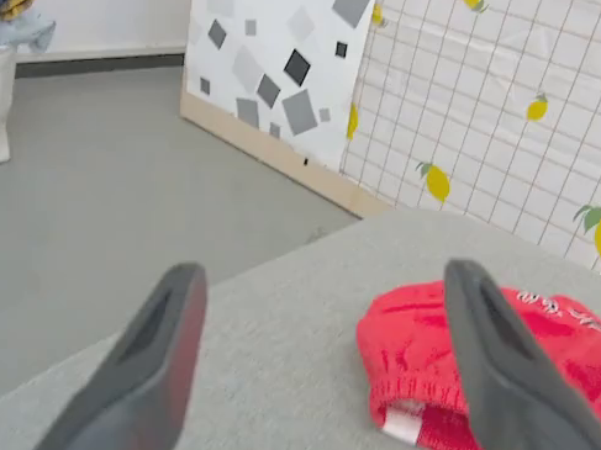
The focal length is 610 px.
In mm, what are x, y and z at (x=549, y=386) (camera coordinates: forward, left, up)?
(79, -33, -21)

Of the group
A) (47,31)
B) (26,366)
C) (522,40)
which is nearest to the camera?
(26,366)

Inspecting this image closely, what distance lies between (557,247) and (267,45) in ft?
2.284

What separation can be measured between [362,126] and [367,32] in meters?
0.170

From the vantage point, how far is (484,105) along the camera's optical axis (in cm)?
100.8

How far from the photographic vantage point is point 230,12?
1.317 meters

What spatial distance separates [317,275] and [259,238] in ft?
2.223

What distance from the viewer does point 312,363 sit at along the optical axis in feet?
1.163

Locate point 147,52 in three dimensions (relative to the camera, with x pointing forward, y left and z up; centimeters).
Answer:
(181.7, 45.4, 51.0)

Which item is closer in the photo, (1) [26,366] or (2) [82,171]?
(1) [26,366]

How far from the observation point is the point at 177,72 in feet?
6.148

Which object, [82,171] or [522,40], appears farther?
[82,171]

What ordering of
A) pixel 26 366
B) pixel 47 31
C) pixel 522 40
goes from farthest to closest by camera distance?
pixel 47 31 → pixel 522 40 → pixel 26 366

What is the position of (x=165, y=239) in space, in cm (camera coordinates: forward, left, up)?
(105.6, 23.4, -2.6)

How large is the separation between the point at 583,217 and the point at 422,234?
539mm

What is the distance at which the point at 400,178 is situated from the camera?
1.142 m

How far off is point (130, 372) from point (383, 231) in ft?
1.463

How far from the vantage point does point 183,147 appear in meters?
1.401

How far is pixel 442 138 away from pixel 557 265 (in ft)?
1.920

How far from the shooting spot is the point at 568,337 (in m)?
0.300

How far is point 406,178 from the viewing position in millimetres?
1135

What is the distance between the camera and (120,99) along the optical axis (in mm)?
1610
